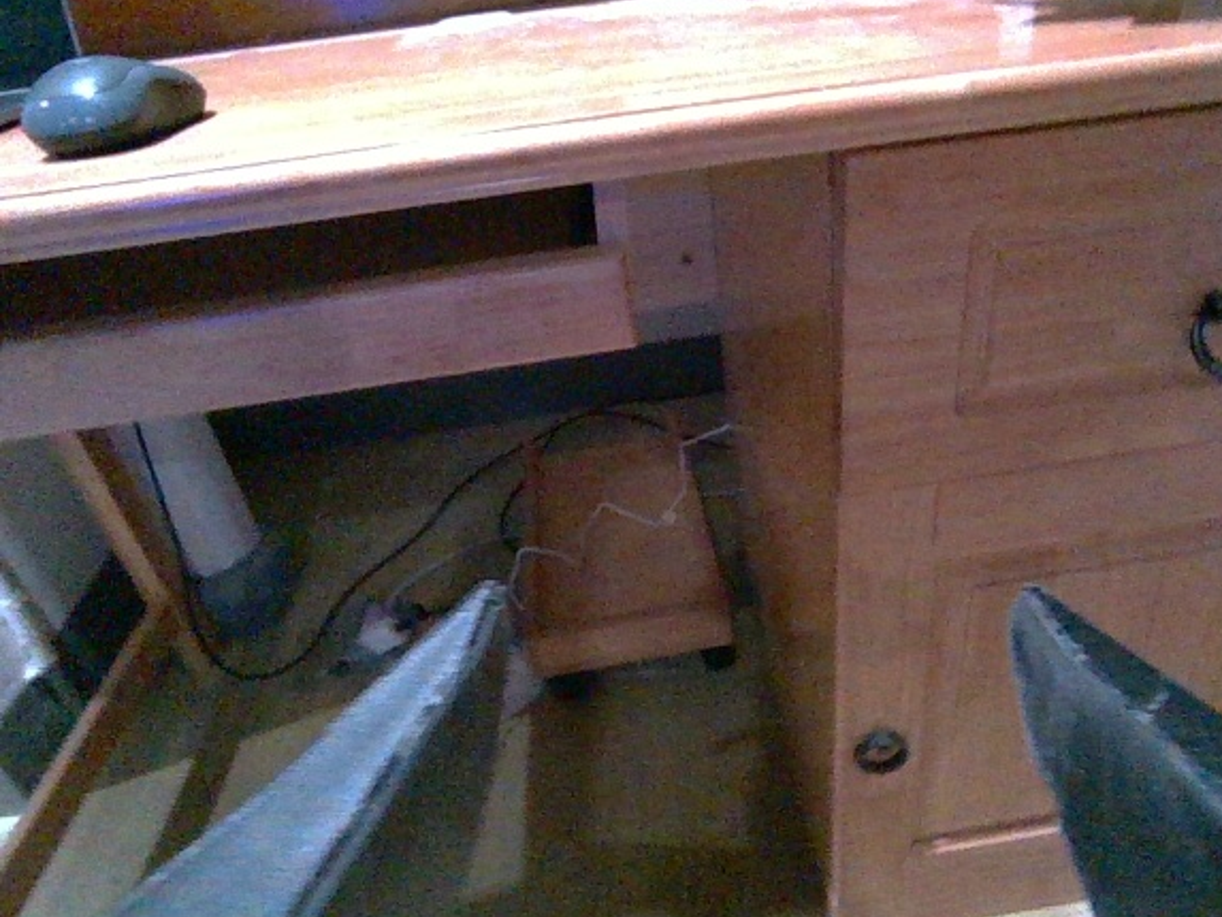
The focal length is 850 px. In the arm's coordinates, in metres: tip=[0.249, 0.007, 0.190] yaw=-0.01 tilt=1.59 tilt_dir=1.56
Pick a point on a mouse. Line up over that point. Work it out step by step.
Mouse: pixel (114, 101)
Where the gripper would land: (753, 653)
Gap right in the picture ≈ -0.269 m
Gap up in the picture ≈ 0.338 m
Picture right, in the arm's axes = (cos(yaw), sin(yaw)) = (cos(-0.01), sin(-0.01)) = (1.000, -0.010)
Picture up, in the arm's axes = (-sin(yaw), cos(yaw)) = (0.010, 1.000)
Move = gap right · picture right + gap up · picture up = -0.269 · (1.000, -0.010) + 0.338 · (0.010, 1.000) = (-0.266, 0.341) m
Goal = tip + move = (0.249, 0.007) + (-0.266, 0.341) = (-0.017, 0.348) m
Distance to move = √((-0.266)² + 0.341²) = 0.432 m
Lined up before moving (within 0.02 m)? 0.432 ≥ 0.02, so no
